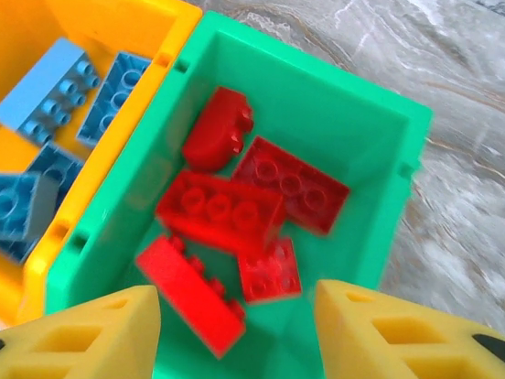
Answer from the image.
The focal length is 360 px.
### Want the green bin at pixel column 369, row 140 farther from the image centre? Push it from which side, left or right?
Left

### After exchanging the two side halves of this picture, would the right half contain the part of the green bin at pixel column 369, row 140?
No

